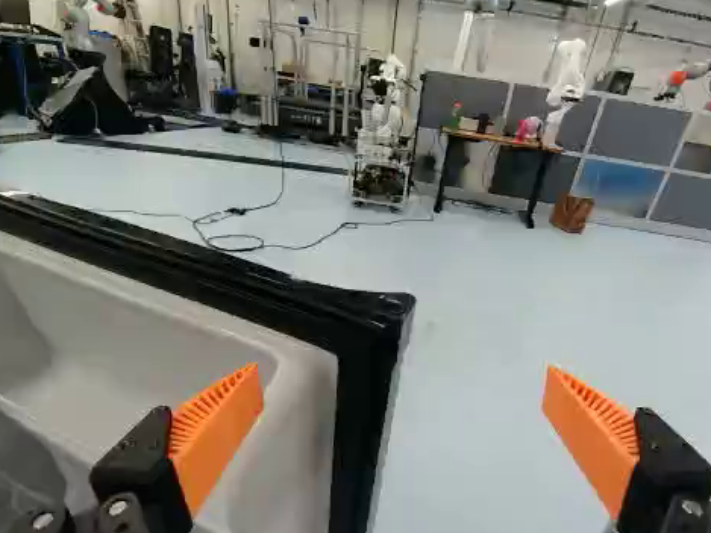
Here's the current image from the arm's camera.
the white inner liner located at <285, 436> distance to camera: 0.23 meters
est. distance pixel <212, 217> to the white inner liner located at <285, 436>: 2.81 meters
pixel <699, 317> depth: 1.94 meters
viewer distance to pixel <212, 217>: 2.83 meters
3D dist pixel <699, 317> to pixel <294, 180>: 3.62 meters
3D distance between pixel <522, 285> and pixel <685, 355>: 0.91 meters
